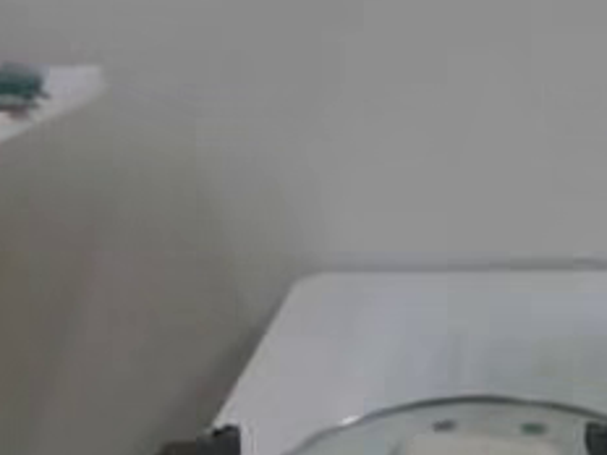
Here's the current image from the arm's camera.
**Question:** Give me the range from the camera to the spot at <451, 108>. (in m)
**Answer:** 0.702m.

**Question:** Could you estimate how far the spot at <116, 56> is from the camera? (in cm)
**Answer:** 76.4cm.

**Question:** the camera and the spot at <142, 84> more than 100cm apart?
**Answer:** No.

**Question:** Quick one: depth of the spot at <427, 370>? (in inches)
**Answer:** 23.3in.

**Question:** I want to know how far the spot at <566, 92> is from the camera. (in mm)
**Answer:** 674mm.

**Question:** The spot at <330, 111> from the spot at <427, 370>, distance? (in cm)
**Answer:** 24.8cm.

